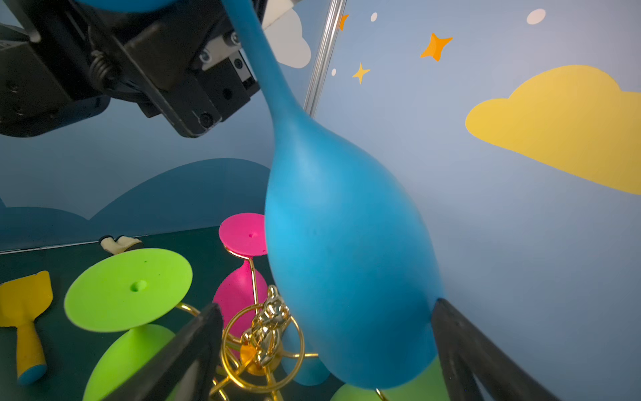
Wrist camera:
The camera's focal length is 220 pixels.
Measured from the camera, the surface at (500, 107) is 16 inches away.
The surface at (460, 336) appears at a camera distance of 3 inches.
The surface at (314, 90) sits 30 inches from the camera.
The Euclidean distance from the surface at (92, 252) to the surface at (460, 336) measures 29 inches.
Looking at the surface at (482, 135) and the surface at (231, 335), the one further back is the surface at (482, 135).
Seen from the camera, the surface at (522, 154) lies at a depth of 15 inches.
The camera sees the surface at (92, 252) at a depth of 21 inches.
